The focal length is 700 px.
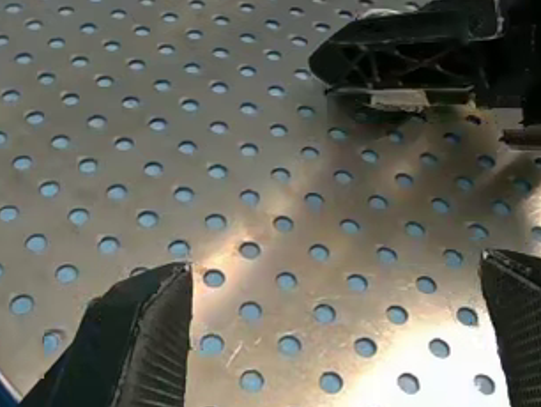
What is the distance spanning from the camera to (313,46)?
11.59 inches

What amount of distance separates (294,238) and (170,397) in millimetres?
137

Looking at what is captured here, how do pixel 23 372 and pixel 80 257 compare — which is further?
pixel 80 257

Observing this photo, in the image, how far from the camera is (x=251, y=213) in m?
0.23

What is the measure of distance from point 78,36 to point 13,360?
14.6cm

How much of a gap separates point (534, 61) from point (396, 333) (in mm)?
89

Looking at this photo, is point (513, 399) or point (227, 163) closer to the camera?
point (513, 399)

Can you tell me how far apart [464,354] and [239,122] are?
0.12 metres

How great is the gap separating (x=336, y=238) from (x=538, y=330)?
0.467ft

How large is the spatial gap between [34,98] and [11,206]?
0.05m

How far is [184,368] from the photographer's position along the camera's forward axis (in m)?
0.11

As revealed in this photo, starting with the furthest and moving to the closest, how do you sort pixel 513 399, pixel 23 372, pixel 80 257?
pixel 80 257
pixel 23 372
pixel 513 399

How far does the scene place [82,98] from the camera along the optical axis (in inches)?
10.33

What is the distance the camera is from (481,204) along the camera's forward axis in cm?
24.4

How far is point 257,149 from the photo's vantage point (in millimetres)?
252

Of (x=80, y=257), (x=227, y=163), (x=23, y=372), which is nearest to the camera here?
(x=23, y=372)

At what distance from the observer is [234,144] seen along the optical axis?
0.25 meters

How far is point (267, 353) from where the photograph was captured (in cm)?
19.9

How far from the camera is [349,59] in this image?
9.75 inches

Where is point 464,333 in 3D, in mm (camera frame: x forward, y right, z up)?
(210, 58, -39)

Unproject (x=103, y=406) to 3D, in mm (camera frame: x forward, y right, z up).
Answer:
(70, -17, -20)

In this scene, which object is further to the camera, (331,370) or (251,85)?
(251,85)

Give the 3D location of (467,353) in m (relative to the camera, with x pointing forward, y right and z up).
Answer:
(0.206, 0.058, -0.044)
